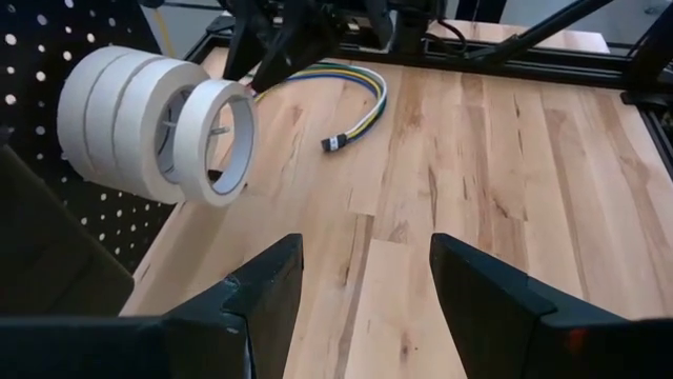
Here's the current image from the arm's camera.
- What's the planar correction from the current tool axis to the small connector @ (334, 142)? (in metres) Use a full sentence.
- The in-plane displacement from the gripper axis to the small connector @ (334, 142) amounts to 0.018 metres left and 0.040 metres down.
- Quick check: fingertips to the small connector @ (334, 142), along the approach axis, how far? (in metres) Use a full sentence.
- The approach depth from the fingertips to the small connector @ (334, 142) is about 0.367 metres.
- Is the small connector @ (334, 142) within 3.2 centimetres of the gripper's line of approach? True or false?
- False
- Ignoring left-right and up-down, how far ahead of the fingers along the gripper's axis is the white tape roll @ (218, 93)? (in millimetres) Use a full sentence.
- The approach depth from the fingertips to the white tape roll @ (218, 93) is about 162 millimetres.
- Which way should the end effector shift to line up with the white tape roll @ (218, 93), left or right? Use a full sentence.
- The white tape roll @ (218, 93) lies to the gripper's left.
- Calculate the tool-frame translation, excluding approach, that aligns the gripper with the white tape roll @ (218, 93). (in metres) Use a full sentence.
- The sideways and vertical offset from the gripper's axis to the white tape roll @ (218, 93) is 0.100 metres left and 0.039 metres up.
